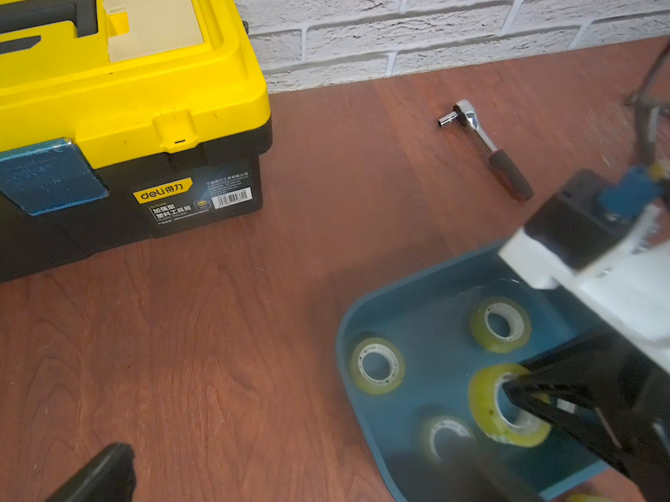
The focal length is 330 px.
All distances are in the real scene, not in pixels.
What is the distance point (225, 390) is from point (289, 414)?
64 mm

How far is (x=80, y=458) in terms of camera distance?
0.870 ft

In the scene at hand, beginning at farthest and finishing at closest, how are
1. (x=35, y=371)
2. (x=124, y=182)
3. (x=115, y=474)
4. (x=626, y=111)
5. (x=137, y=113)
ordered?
(x=626, y=111), (x=35, y=371), (x=124, y=182), (x=137, y=113), (x=115, y=474)

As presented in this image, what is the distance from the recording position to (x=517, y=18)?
1.737 ft

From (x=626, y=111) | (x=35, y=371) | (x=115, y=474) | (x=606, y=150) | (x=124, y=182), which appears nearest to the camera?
(x=115, y=474)

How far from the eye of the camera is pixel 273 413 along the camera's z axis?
0.983 ft

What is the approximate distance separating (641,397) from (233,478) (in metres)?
0.28

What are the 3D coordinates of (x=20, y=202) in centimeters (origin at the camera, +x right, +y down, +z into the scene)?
(-24.9, -3.6, 23.5)

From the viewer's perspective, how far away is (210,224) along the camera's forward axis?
0.38 m

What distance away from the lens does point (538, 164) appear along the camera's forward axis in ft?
1.54

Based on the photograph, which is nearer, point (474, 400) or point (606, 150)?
point (474, 400)

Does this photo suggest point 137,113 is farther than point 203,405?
No

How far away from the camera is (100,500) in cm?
6.4

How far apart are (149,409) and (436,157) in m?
0.43

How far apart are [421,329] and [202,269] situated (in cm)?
23.9

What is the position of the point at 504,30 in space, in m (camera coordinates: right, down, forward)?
(0.245, -0.304, 0.538)

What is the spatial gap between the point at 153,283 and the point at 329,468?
0.25 metres

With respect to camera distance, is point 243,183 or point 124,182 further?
point 243,183

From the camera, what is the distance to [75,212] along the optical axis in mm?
275

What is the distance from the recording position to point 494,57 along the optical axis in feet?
1.87

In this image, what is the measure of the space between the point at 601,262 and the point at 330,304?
22.9cm

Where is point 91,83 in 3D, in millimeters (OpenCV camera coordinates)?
(-166, -107, 210)

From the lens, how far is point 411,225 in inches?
15.97
